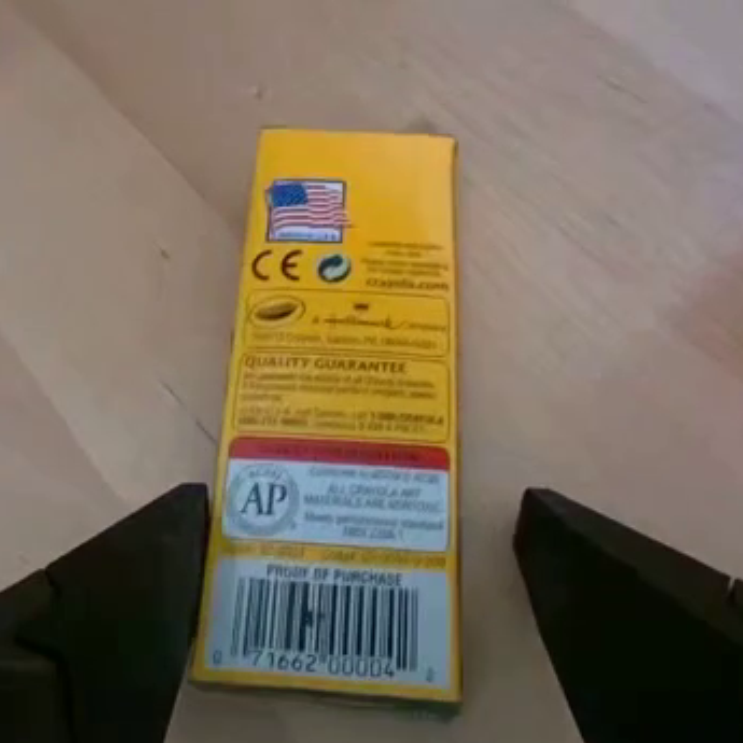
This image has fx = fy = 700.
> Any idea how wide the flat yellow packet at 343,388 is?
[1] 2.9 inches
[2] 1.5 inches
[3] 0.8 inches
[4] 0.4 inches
[2]
